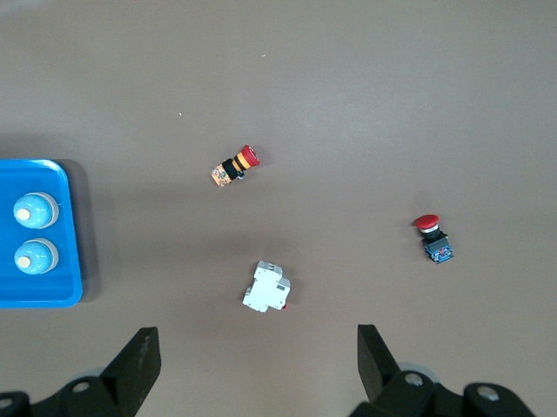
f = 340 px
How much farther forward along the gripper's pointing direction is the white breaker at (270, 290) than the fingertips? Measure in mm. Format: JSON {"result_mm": 398}
